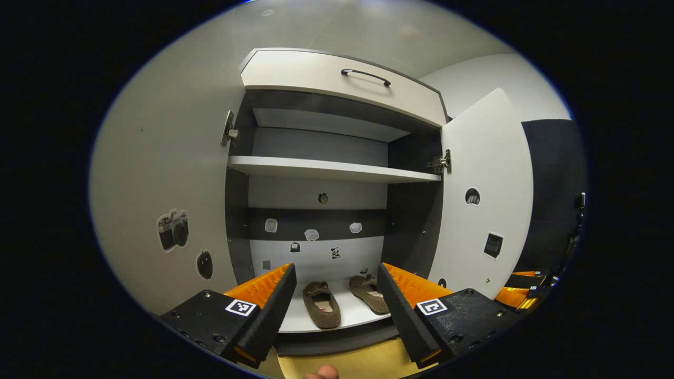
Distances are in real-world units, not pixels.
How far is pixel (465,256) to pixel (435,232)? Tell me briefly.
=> Pixel (465,256) and pixel (435,232) sit about 121 mm from each other.
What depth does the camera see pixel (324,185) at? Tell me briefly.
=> Pixel (324,185) lies at roughly 538 mm from the camera.
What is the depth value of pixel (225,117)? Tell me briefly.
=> The depth of pixel (225,117) is 189 mm.
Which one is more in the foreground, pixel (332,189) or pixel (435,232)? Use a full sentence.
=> Of pixel (332,189) and pixel (435,232), nearest the camera position is pixel (435,232).
